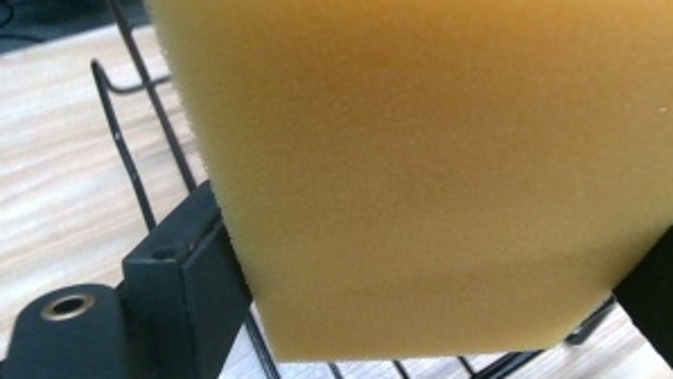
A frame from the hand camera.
What's the camera's distance to the sponge @ 493,113?
0.045 m
depth from camera for the point at 134,278
0.069 m
The point at 186,129 — depth?
0.269 m
Given the point at 220,292 and the point at 7,161, return the one closer to the camera.
the point at 220,292
How far apart are the sponge @ 493,113 and the point at 186,129 in real space, point to point?
0.245 m
Checking: how far is the point at 364,350 from my camera right now?
0.096 m
Range to the point at 464,224?
0.061 m
